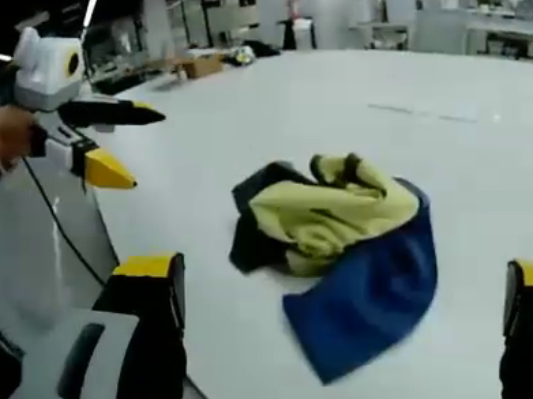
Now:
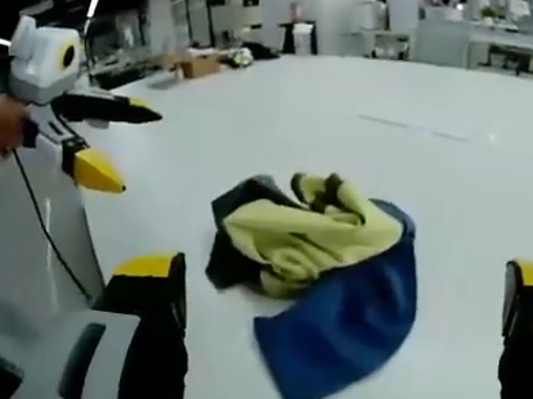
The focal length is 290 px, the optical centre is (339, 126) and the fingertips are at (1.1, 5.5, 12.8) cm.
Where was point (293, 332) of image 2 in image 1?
[323, 308]
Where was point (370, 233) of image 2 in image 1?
[390, 207]
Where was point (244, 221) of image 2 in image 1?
[270, 201]
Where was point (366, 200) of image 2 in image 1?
[385, 175]
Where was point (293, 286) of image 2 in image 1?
[320, 262]
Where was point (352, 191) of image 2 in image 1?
[370, 168]
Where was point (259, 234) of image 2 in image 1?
[284, 214]
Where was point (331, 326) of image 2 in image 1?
[361, 297]
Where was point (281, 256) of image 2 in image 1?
[307, 233]
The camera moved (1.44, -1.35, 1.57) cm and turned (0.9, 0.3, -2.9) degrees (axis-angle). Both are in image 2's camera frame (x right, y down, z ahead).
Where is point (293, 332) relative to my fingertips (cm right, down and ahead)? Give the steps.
Same point in image 1: (323, 308)
Lens distortion: too large to triangulate
Estimated depth ≈ 18.1 cm
Right of the camera ≈ -3.5 cm
Down from the camera ≈ 16.0 cm
Offset = (right, down, depth) - fingertips = (-3.5, 16.0, 18.1) - (1.1, 5.5, 12.8) = (-4.6, 10.5, 5.3) cm
Between the fingers? no
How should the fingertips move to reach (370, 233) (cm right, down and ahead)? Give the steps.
Same point in image 1: (390, 207)
Lens distortion: too large to triangulate
Estimated depth ≈ 23.1 cm
Right of the camera ≈ 2.6 cm
Down from the camera ≈ 9.0 cm
Offset = (right, down, depth) - fingertips = (2.6, 9.0, 23.1) - (1.1, 5.5, 12.8) = (1.5, 3.5, 10.3) cm
Between the fingers? no
